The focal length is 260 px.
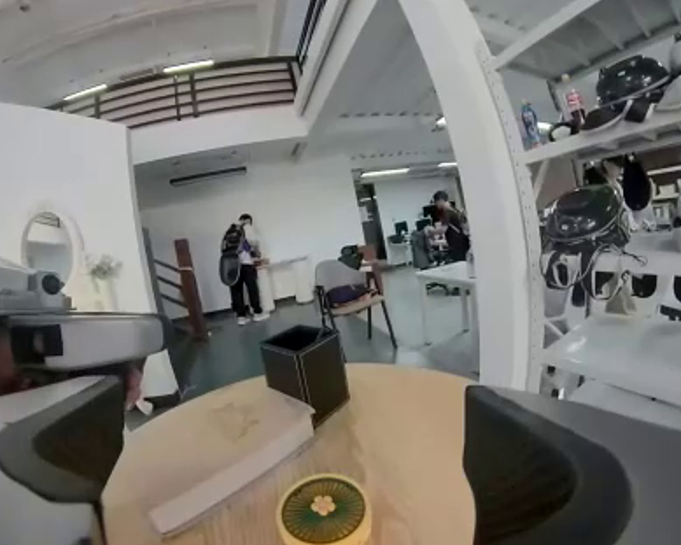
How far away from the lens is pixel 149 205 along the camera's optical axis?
3.50 meters

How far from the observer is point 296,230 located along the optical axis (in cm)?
436.0

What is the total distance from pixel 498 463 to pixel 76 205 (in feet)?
7.21

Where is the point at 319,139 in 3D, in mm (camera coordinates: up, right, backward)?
(1855, -242, -3474)

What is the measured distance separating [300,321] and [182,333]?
5.466ft

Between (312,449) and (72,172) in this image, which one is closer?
(312,449)

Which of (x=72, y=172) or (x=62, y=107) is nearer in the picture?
(x=72, y=172)

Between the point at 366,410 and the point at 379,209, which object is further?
the point at 379,209

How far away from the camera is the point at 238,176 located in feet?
12.98

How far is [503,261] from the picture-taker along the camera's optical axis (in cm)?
111.3

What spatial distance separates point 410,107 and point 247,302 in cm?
371.6

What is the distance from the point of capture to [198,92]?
8.929 feet

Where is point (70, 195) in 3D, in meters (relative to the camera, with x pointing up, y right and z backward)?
(0.524, -1.800, -1.190)

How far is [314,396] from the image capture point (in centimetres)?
33.9

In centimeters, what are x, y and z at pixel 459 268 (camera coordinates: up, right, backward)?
(2.6, 108.8, -242.2)

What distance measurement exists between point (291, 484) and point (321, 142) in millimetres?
4295

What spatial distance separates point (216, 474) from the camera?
0.21 meters

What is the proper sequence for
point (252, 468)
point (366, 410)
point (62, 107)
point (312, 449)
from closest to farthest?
point (252, 468)
point (312, 449)
point (366, 410)
point (62, 107)

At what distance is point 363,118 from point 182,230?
3234 mm

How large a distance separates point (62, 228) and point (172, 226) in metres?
2.66

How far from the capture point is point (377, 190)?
207.03 inches

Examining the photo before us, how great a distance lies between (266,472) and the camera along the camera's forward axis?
260 mm

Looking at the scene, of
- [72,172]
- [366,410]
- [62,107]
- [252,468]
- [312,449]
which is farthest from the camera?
[62,107]
